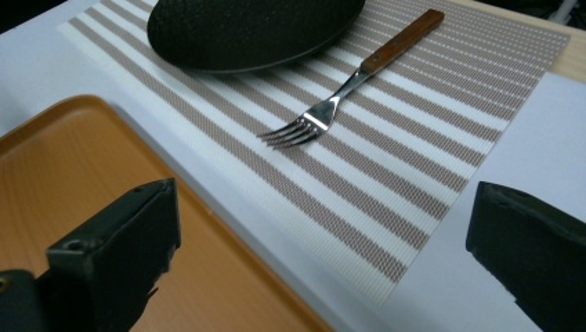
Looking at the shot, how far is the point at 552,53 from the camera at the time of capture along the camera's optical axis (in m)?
0.237

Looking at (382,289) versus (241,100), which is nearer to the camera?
(382,289)

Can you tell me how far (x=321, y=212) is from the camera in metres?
0.184

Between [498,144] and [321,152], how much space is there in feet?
0.374

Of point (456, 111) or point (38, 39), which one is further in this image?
point (38, 39)

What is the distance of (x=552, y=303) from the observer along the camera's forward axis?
66 mm

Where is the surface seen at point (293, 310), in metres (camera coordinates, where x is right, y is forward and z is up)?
(0.001, 0.151, -0.073)

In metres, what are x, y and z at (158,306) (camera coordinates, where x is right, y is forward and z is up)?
(-0.073, 0.163, -0.077)

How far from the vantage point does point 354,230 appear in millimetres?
176

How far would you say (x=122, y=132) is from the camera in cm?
23.8

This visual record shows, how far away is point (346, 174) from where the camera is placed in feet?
0.643

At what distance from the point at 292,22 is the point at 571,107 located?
0.224 m

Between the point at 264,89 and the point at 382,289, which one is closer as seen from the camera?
the point at 382,289

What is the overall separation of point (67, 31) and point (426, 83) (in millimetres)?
401

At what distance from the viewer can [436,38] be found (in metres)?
0.257

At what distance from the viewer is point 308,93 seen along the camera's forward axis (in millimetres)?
240

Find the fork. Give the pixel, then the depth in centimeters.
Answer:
[346, 90], 23.1 centimeters

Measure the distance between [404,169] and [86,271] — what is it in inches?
6.96
